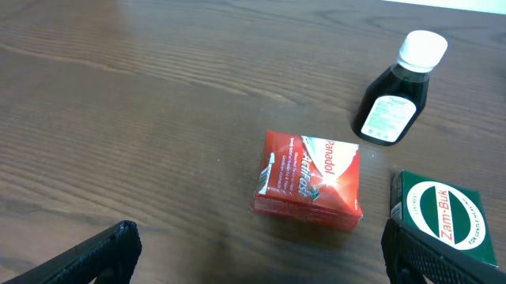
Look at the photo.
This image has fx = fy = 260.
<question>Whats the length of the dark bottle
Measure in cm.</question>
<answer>11.2 cm</answer>
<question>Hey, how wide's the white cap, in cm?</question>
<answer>3.0 cm</answer>
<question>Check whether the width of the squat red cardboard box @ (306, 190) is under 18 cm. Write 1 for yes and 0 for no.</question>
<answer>1</answer>
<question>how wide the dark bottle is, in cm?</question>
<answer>4.5 cm</answer>
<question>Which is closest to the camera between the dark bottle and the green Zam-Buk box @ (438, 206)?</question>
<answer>the green Zam-Buk box</answer>
